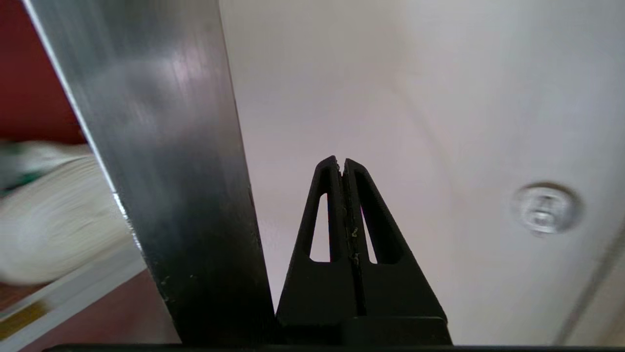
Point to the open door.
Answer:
(166, 171)

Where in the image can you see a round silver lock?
(544,208)

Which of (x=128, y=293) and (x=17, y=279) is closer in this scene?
(x=17, y=279)

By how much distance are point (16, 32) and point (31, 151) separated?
0.199 metres

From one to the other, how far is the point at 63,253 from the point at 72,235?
1.31 inches

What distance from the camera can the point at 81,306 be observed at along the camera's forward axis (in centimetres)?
59.4

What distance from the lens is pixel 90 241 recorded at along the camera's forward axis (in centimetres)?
60.1

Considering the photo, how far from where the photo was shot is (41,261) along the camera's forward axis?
1.802 feet

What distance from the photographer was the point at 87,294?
595 mm

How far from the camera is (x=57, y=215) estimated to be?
0.554 meters

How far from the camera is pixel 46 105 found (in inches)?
23.37

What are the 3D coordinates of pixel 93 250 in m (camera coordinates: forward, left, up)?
(0.609, 0.421, -0.149)

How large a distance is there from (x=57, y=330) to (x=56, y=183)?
270 mm

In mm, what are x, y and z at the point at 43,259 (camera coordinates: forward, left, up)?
(551, 468, -151)

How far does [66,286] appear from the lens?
1.866 ft

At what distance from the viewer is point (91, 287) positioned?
0.596m

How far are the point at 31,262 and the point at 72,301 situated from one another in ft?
0.327
